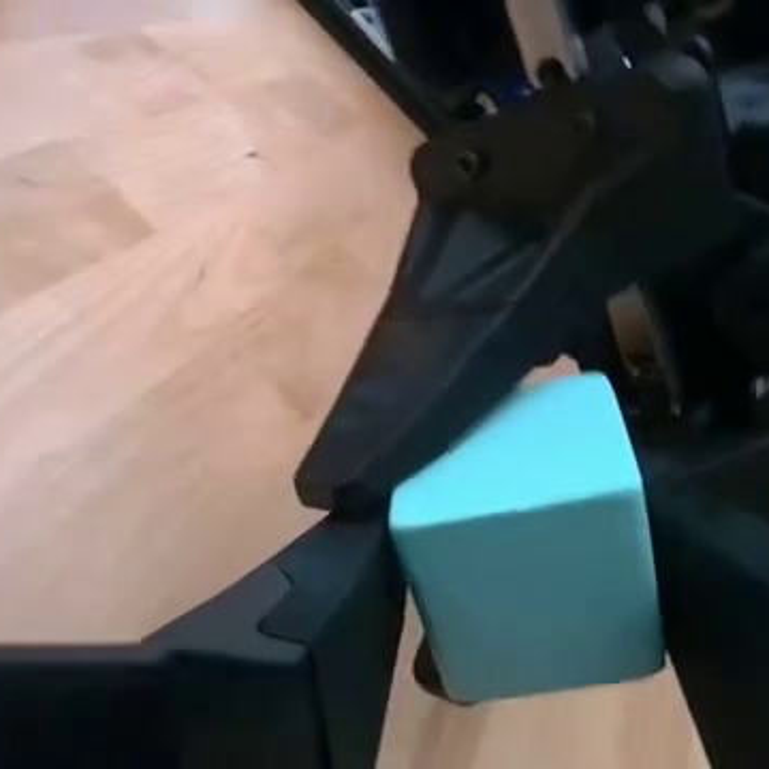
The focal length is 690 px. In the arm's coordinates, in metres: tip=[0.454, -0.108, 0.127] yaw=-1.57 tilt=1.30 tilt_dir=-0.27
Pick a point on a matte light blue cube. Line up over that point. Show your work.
Matte light blue cube: at (522, 541)
Spot straight below the gripper: (139, 743)
Gap right in the picture ≈ -0.013 m (measured in the arm's xy plane; from this camera angle, the point appears right of the landing spot)
Gap up in the picture ≈ -0.017 m (measured in the arm's xy plane; from this camera angle, the point appears above the landing spot)
Picture right, in the arm's axes = (cos(yaw), sin(yaw)) = (cos(-1.57), sin(-1.57)) = (0.001, -1.000)
Picture up, in the arm's axes = (-sin(yaw), cos(yaw)) = (1.000, 0.001)
Move = gap right × picture right + gap up × picture up = -0.013 × (0.001, -1.000) + (-0.017) × (1.000, 0.001) = (-0.017, 0.013) m
Target = tip + move = (0.454, -0.108) + (-0.017, 0.013) = (0.437, -0.095) m
Length of the move = √((-0.017)² + 0.013²) = 0.021 m
Already lined up (within 0.02 m)? 0.021 ≥ 0.02, so no
